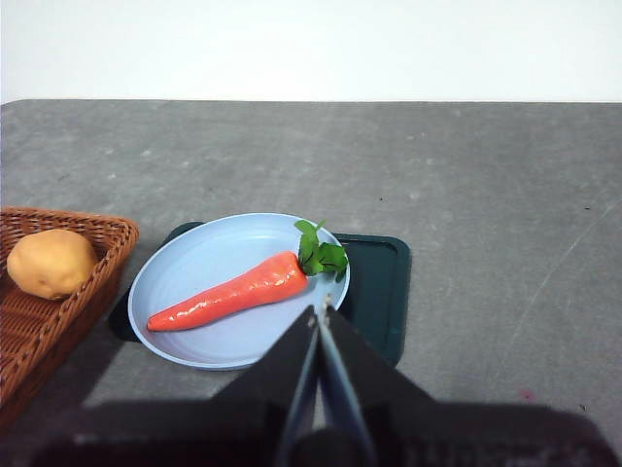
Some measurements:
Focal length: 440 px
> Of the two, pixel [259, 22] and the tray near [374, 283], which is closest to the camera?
The tray near [374, 283]
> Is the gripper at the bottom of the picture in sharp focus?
Mostly not; much of it looks blurry, especially along the bottom edge.
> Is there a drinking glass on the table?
No, there isn't one
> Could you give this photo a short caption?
Carrot on a pale plate
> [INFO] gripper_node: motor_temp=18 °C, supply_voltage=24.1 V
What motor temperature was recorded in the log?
18 °C
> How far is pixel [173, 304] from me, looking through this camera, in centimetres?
40.6 cm
